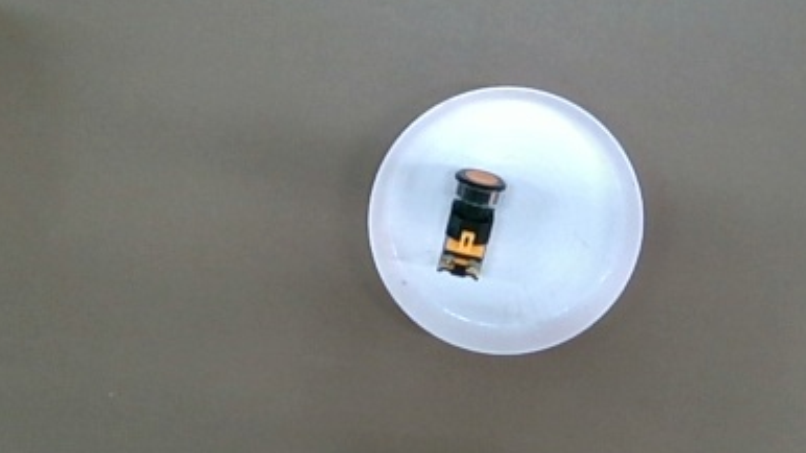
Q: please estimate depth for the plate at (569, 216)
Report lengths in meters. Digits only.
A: 0.558
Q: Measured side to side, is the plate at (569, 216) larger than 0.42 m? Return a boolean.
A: False
